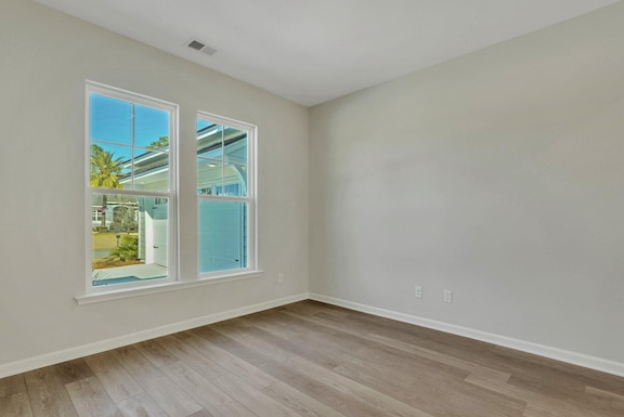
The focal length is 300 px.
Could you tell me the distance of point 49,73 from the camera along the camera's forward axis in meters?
2.38

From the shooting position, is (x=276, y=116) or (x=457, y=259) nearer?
(x=457, y=259)

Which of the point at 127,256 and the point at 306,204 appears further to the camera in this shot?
the point at 306,204

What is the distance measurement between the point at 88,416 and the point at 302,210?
315 centimetres

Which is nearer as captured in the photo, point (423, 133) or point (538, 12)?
point (538, 12)

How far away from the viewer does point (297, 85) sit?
3775 mm

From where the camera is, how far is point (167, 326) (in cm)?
295

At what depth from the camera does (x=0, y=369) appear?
2098 millimetres

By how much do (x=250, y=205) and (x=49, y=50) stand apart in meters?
2.27

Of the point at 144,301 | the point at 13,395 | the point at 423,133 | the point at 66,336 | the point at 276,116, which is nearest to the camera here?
the point at 13,395

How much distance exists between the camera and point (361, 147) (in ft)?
12.7

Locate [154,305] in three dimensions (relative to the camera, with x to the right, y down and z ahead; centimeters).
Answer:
(-153, 95, 289)

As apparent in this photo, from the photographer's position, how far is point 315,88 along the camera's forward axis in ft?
12.7

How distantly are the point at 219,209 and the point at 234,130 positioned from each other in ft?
3.28

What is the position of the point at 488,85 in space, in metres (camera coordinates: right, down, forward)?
(1.67, -1.17, 2.92)

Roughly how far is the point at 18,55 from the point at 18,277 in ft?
5.41

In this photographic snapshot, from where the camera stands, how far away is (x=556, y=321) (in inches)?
98.6

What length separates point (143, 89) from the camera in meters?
2.88

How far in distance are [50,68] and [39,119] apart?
16.5 inches

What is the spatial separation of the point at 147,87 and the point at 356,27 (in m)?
2.01

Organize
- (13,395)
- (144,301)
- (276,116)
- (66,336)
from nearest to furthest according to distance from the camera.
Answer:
(13,395), (66,336), (144,301), (276,116)

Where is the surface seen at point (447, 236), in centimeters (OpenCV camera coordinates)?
(140, 29, 312)

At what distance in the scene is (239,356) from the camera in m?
2.48
